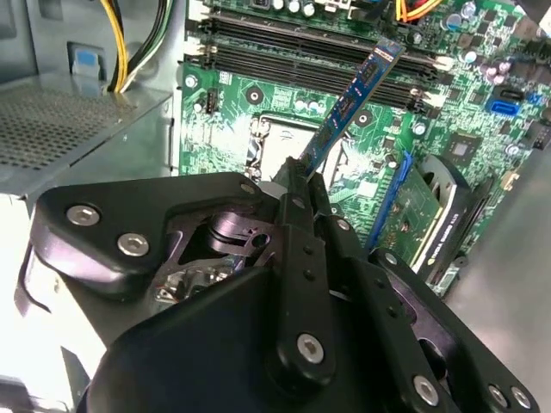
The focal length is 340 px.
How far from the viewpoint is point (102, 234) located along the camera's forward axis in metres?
0.071

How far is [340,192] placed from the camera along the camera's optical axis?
0.860ft

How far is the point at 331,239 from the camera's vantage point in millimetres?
119

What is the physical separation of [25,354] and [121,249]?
0.464 ft

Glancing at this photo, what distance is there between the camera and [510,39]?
0.653 ft

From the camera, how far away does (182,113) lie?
241 millimetres

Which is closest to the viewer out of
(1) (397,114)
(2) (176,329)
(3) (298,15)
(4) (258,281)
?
(2) (176,329)

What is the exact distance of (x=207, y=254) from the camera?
0.366 ft

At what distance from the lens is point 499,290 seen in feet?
0.799

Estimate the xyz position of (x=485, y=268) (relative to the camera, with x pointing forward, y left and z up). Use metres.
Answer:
(0.263, -0.165, -0.050)

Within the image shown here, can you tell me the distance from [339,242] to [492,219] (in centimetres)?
20.8

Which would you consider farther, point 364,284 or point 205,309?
point 364,284

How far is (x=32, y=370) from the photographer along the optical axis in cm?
16.8

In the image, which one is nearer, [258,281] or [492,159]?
[258,281]

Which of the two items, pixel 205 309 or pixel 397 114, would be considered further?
pixel 397 114

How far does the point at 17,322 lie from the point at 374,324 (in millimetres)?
155

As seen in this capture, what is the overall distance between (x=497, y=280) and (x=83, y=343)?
0.272 meters

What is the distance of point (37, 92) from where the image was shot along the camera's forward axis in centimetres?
20.1

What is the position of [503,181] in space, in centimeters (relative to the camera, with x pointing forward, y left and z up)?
(24.3, -16.5, 1.6)

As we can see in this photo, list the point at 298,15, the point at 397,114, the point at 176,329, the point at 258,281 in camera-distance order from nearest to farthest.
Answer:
the point at 176,329
the point at 258,281
the point at 298,15
the point at 397,114

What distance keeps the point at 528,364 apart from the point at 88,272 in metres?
0.255

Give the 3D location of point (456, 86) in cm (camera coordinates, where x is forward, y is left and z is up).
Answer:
(21.6, -11.7, 7.5)

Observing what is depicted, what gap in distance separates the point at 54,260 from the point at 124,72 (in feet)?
0.574
